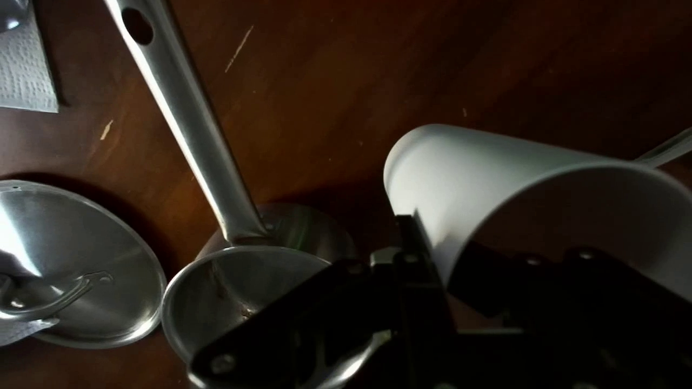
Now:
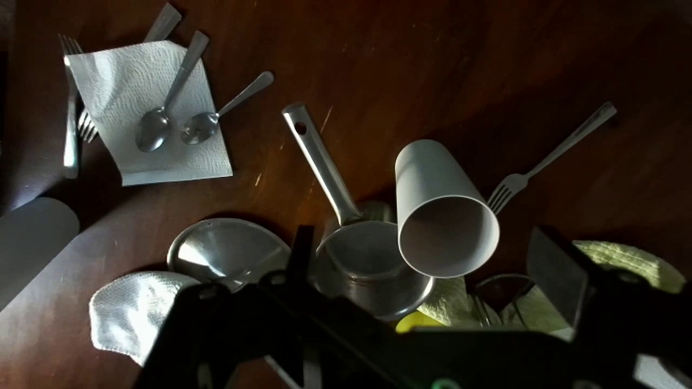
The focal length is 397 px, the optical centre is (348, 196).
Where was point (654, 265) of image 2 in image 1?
hidden
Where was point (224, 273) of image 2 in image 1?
[39, 272]
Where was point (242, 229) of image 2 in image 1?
[74, 207]
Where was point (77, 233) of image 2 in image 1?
out of view
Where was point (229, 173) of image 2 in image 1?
[52, 107]
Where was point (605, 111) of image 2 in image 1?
[689, 139]
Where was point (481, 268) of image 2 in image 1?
hidden
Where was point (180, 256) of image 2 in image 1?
out of view
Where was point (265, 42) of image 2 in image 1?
out of view
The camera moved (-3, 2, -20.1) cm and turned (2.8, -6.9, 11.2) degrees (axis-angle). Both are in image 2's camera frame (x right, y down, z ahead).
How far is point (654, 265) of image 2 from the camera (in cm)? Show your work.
Same point in image 1: hidden, so can't triangulate
Estimated depth ≈ 51.3 cm
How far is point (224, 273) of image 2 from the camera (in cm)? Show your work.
Same point in image 1: (39, 272)
Lens distortion: small
Corrected for the turn = (39, 272) rotated by (-2.8, 6.9, -11.2) degrees = (126, 336)
Disparity in x = 126 − 224 = -98 px
Pixels from centre = 126 − 348 = -222 px
Depth = (focal length × move right − pixels from centre × move ahead) / disparity = (397 × (-3) − (-222) × (-20.1)) / (-98) = (-1191 − 4462.2) / (-98) = -5653.2 / (-98) = 57.7 cm
